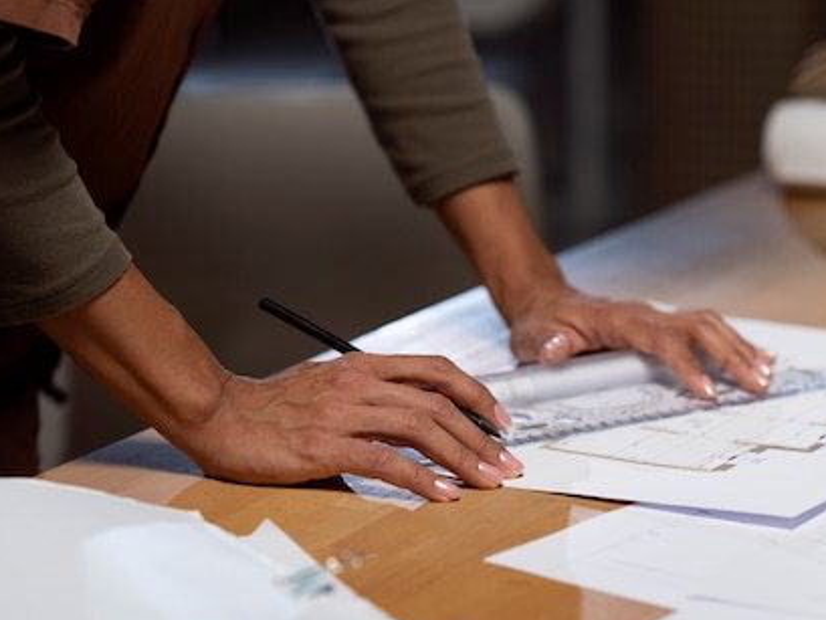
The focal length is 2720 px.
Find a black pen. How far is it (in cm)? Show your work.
Location: (348, 350)
Edge pixels: (261, 299), (501, 435)
Apparent size = sqrt((501 - 261)**2 + (435 - 299)**2) = 276 px
True size ~ 15.2 cm
Depth = focal length * true size / apparent size = 2720 * 15.2 / 276 = 149.8 cm
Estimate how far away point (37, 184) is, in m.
1.357
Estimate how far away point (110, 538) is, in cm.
119.2
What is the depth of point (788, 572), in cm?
127.4
